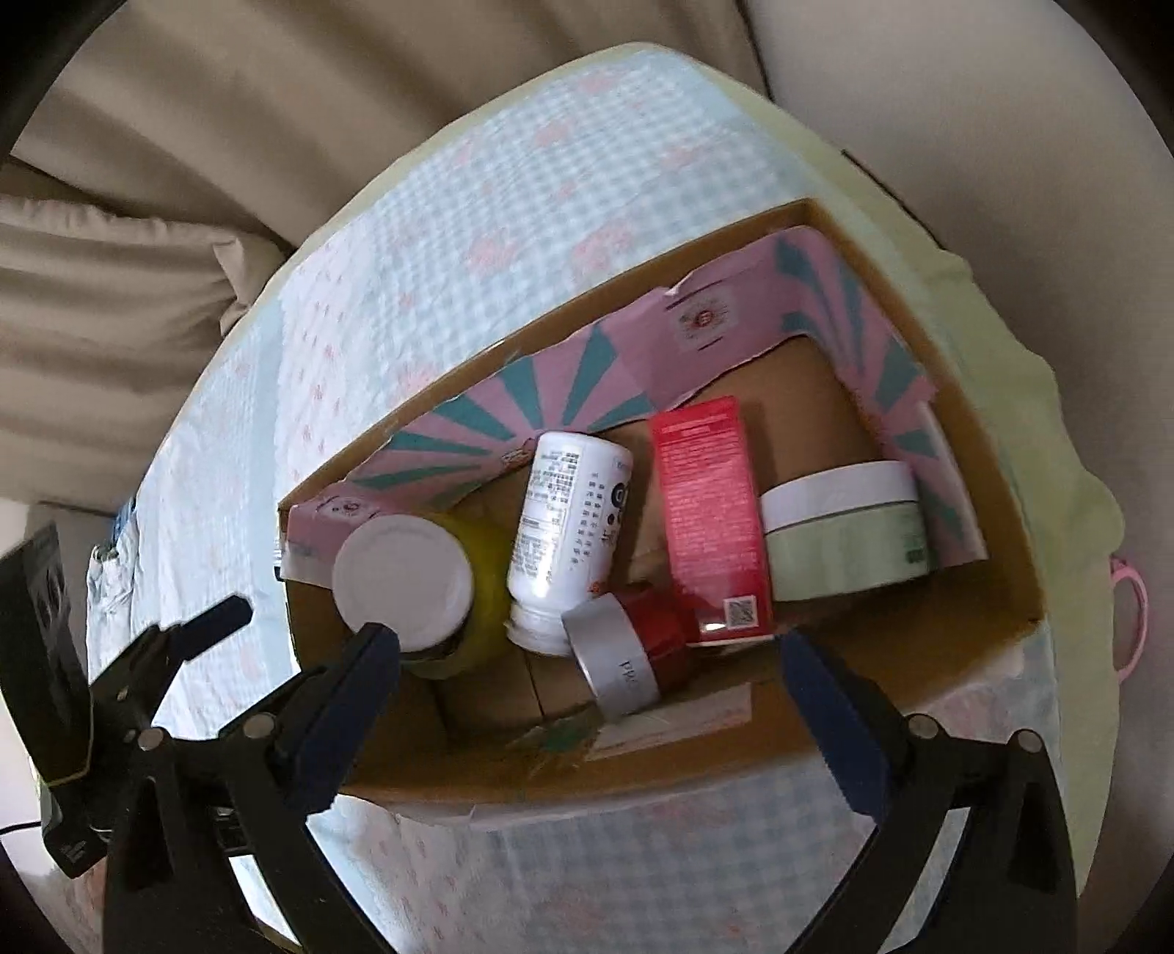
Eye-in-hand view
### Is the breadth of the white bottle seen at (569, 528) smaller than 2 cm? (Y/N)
N

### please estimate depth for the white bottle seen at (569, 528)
20.3 cm

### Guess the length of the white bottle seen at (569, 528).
10.6 cm

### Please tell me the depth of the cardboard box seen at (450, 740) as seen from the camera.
25.0 cm

